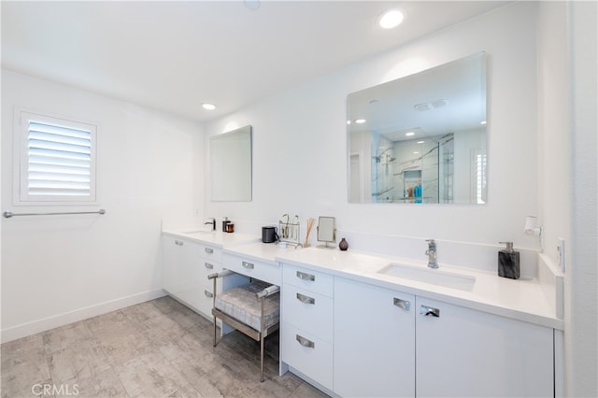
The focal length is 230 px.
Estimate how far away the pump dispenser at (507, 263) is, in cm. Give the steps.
Edge pixels: (509, 241), (508, 278)
Actual size ≈ 20.4 cm
Size in the image = √((509 - 508)² + (278 - 241)²) = 37 px
Distance from the camera = focal length × actual size / size in the image = 230 × 20.4 / 37 = 126.8 cm
